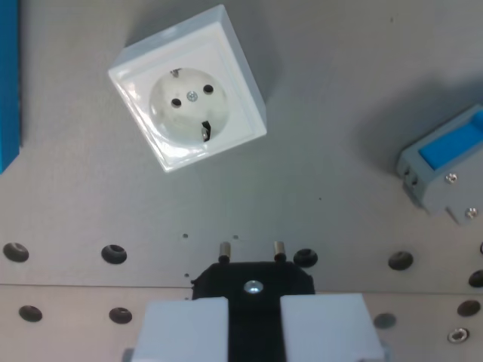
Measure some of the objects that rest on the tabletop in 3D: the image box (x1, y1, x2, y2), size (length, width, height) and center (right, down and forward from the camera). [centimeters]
- white power socket: [109, 5, 266, 172]; [6.0, 6.0, 5.1]; [-2.4, -5.1, 25.0] cm

